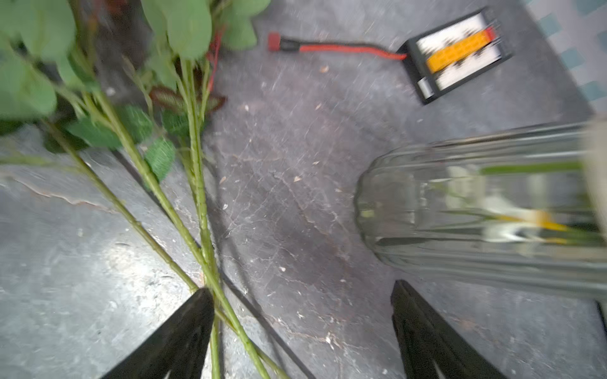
Seen from the camera, the point at (x=370, y=24) lies at a depth of 24.4cm.
Seen from the camera, the point at (x=497, y=59) lies at a depth of 26.3cm.
Seen from the camera, the point at (x=491, y=43) lies at a depth of 26.0cm.
Seen from the camera, the point at (x=291, y=233) lies at a depth of 19.4cm.
Seen from the camera, the point at (x=411, y=345) lies at a depth of 8.3cm.
Seen from the camera, the point at (x=178, y=335) lies at a depth of 7.1cm.
Between the point at (x=465, y=18) and the point at (x=370, y=24), the distance is 12.2cm.
A string stretched from the point at (x=411, y=345) to the point at (x=497, y=59) would measure 33.9cm.
